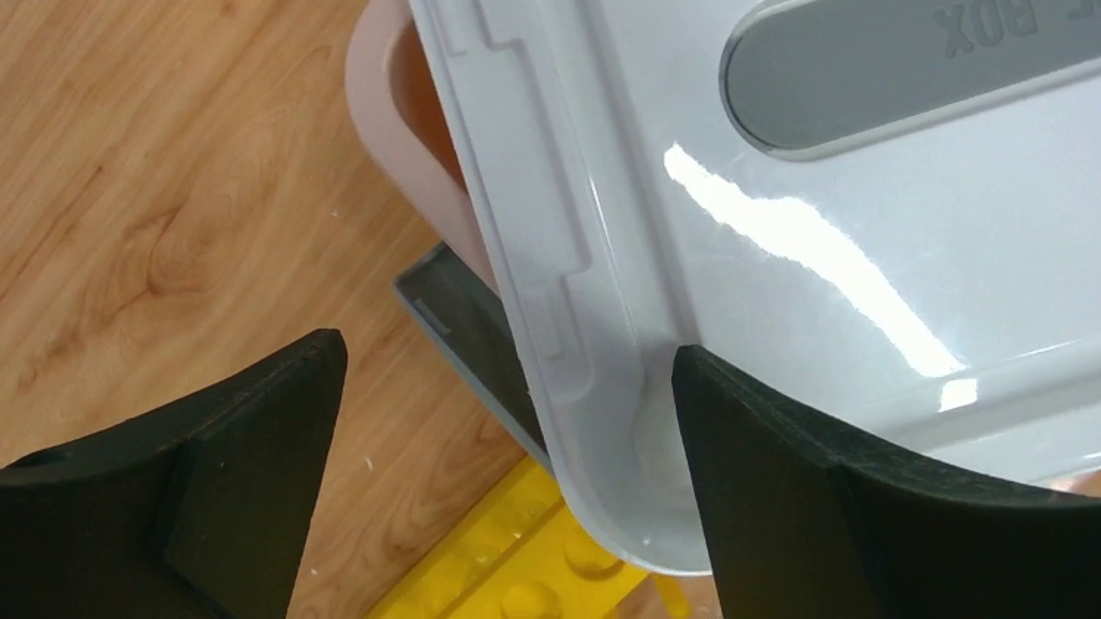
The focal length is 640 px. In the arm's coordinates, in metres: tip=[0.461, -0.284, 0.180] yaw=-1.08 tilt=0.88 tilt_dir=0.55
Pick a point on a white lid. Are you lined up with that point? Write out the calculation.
White lid: pixel (884, 270)
Where the gripper would land, going straight down: (506, 352)
Gap right in the image ≈ 0.087 m
Gap up in the image ≈ 0.021 m
Image right, in the arm's axes = (cos(yaw), sin(yaw)) = (cos(-1.08), sin(-1.08)) = (0.471, -0.882)
Image up, in the arm's axes = (-sin(yaw), cos(yaw)) = (0.882, 0.471)
Move = gap right × image right + gap up × image up = 0.087 × (0.471, -0.882) + 0.021 × (0.882, 0.471) = (0.059, -0.067) m
Goal = tip + move = (0.461, -0.284) + (0.059, -0.067) = (0.520, -0.351) m
Distance to move = √(0.059² + (-0.067)²) = 0.089 m
Lined up (within 0.02 m)? 0.089 ≥ 0.02, so no
